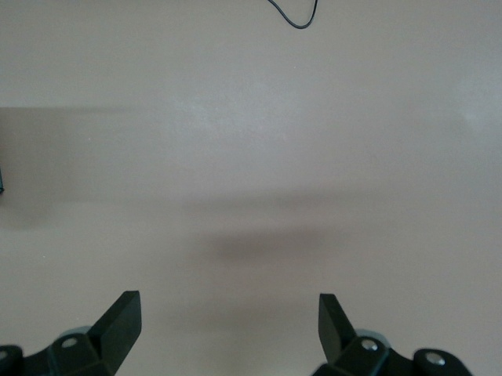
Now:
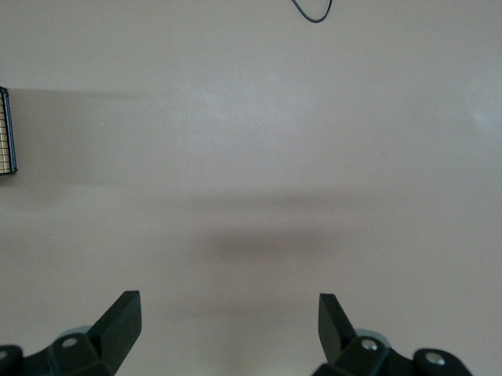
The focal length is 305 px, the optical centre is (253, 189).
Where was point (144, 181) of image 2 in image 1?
[134, 195]
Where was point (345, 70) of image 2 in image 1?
[333, 75]
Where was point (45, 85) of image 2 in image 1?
[29, 103]
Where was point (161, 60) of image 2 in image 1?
[146, 73]
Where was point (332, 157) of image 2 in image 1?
[323, 163]
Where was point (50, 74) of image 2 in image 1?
[34, 91]
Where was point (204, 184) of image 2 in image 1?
[195, 196]
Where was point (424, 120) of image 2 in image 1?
[415, 122]
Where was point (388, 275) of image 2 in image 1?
[386, 280]
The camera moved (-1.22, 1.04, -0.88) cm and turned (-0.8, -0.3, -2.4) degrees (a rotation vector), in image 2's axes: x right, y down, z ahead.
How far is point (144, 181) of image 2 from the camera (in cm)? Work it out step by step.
Match in image 1: (134, 195)
Lens distortion: small
Without the rotation = (134, 195) rotated by (0.8, 0.3, 2.4) degrees = (136, 186)
Shift in x = 136 - 144 = -8 px, too small to triangulate
Depth by eye ≈ 58.1 cm
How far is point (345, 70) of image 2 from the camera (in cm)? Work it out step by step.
Match in image 1: (333, 75)
Lens distortion: small
Without the rotation = (333, 75) rotated by (0.8, 0.3, 2.4) degrees = (340, 73)
Shift in x = 340 - 345 = -5 px, too small to triangulate
Depth by eye ≈ 55.9 cm
